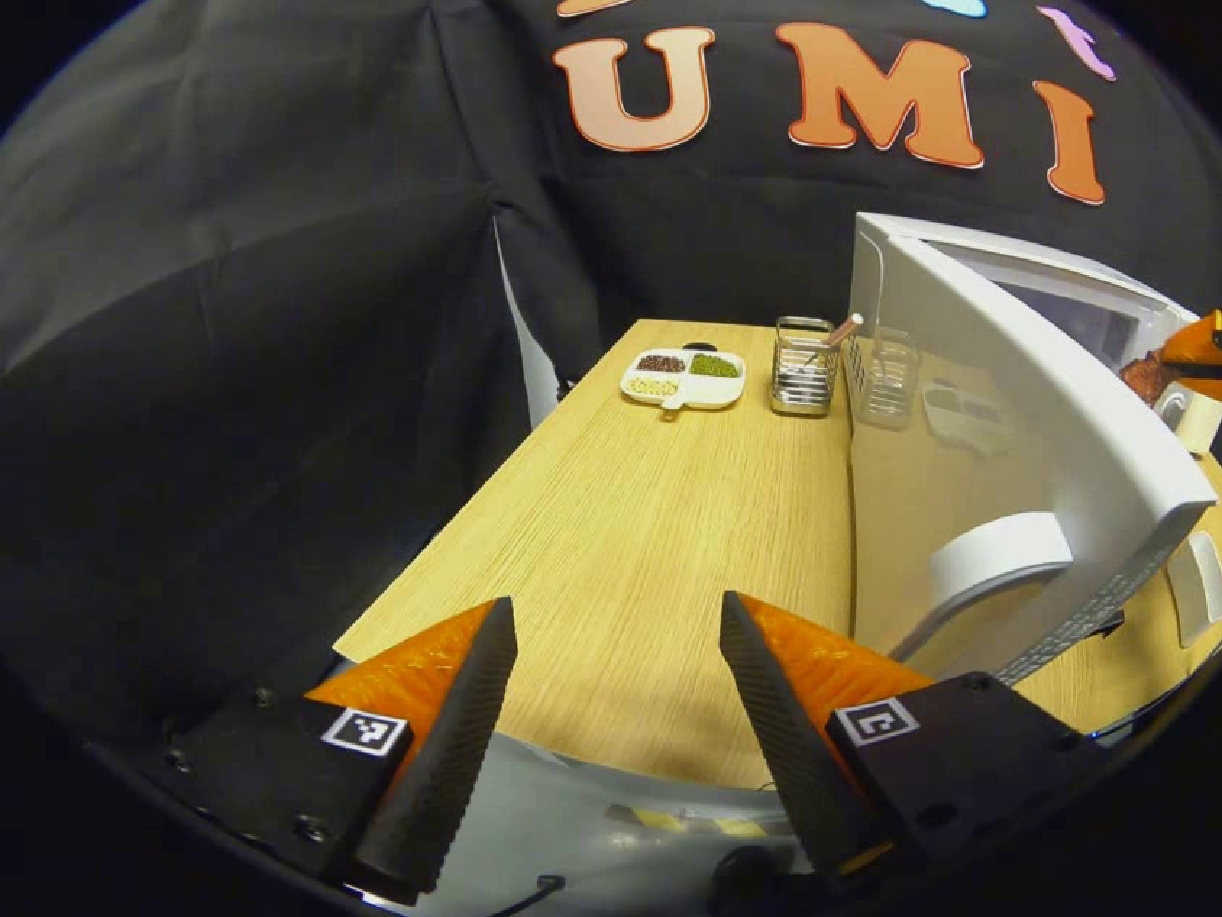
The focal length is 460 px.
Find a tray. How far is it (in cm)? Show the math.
Position in the image: (708, 391)
Opposite edges: (621, 378), (744, 378)
Apparent size = 744 - 621 = 123 px
Actual size ≈ 17.2 cm
Distance from the camera = focal length × actual size / apparent size = 460 × 17.2 / 123 = 64.3 cm
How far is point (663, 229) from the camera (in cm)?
86.4
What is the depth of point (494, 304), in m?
1.030
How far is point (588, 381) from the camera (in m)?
0.675
